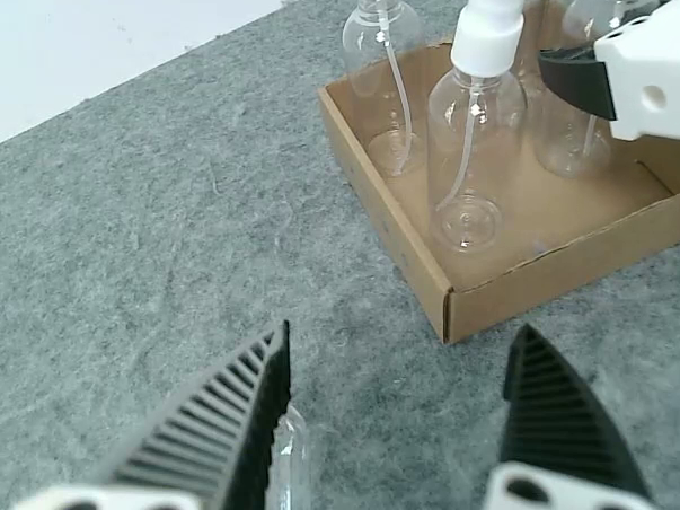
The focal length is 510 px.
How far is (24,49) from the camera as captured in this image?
1.309 ft

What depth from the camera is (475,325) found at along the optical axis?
0.828 feet

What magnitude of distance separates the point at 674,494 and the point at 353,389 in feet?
0.468

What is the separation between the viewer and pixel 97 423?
27.4 cm

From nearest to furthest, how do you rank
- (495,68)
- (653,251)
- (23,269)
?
(495,68) < (653,251) < (23,269)

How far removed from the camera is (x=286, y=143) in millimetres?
359

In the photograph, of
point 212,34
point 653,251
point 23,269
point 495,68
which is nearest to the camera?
point 495,68

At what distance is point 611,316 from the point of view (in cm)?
25.1

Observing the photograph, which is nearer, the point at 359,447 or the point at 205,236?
the point at 359,447

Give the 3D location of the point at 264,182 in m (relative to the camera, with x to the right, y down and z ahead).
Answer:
(-0.051, -0.049, 0.344)

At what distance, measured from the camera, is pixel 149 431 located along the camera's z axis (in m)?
0.087

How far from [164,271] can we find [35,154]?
0.179 metres

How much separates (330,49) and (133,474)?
0.378 metres

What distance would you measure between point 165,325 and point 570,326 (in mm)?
222

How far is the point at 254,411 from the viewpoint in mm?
94

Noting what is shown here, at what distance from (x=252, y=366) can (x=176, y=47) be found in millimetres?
427

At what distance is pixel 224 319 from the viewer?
0.961ft

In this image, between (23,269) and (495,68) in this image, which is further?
(23,269)

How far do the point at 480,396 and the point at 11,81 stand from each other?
0.425m

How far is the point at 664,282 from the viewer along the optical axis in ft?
0.837

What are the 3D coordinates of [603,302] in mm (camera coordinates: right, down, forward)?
(133, 24, 256)

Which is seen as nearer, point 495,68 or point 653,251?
point 495,68

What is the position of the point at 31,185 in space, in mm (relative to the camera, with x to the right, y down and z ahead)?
(-234, -53, 388)
